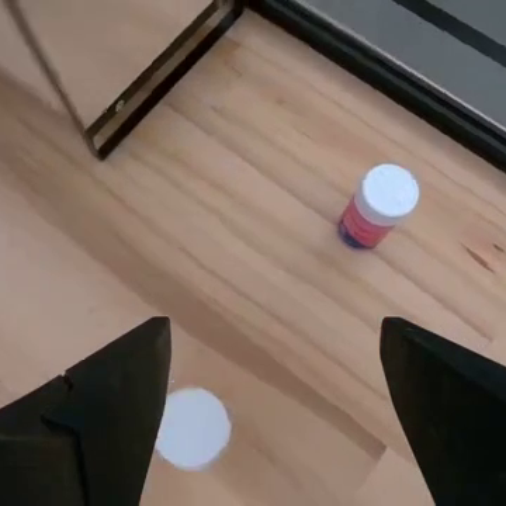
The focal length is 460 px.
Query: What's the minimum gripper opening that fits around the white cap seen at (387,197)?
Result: Around 42 mm across.
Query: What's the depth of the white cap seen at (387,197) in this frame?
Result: 301 mm, roughly.
